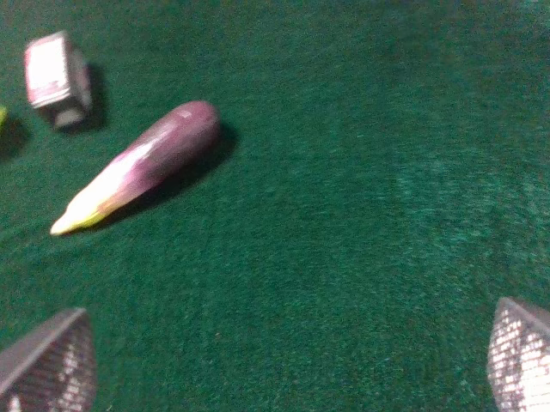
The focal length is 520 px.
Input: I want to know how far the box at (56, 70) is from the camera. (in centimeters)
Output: I'd estimate 49.3 cm.
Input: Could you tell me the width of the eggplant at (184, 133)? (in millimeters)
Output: The eggplant at (184, 133): about 38 mm.
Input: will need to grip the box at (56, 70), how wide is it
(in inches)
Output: Best guess: 2.5 in.
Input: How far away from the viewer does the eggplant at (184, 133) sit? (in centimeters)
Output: Approximately 45.8 cm.
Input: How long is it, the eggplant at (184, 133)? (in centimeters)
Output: I'd guess 18.0 cm.
